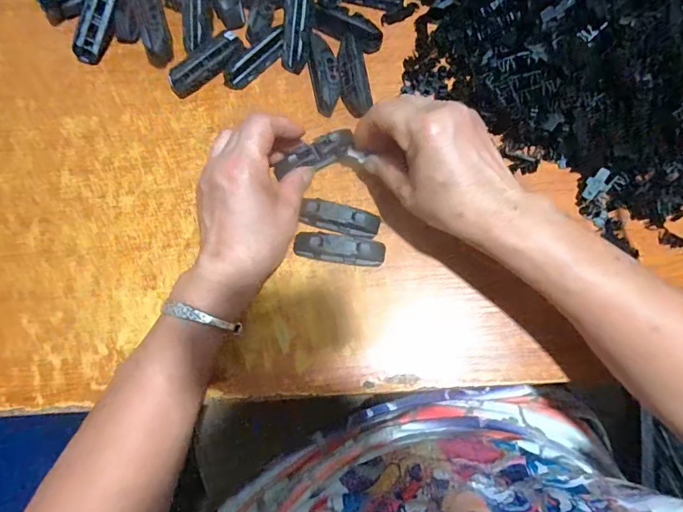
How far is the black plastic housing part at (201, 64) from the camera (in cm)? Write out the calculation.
Endpoints: (171, 89), (239, 38)
True size ≈ 7.6 cm
Size in the image = √((239 − 171)² + (89 − 38)²) = 85 px
Focal length ≈ 430 px
Depth = focal length × true size / size in the image = 430 × 7.6 / 85 = 38.4 cm
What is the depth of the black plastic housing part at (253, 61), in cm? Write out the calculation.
Endpoints: (225, 84), (283, 34)
True size ≈ 6.9 cm
Size in the image = √((283 − 225)² + (84 − 34)²) = 77 px
Depth = focal length × true size / size in the image = 430 × 6.9 / 77 = 38.5 cm
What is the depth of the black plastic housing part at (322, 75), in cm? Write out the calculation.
Endpoints: (313, 32), (330, 116)
True size ≈ 7.6 cm
Size in the image = √((330 − 313)² + (116 − 32)²) = 86 px
Depth = focal length × true size / size in the image = 430 × 7.6 / 86 = 38.0 cm
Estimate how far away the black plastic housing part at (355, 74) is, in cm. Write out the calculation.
Endpoints: (344, 33), (360, 117)
True size ≈ 7.5 cm
Size in the image = √((360 − 344)² + (117 − 33)²) = 86 px
Depth = focal length × true size / size in the image = 430 × 7.5 / 86 = 37.5 cm
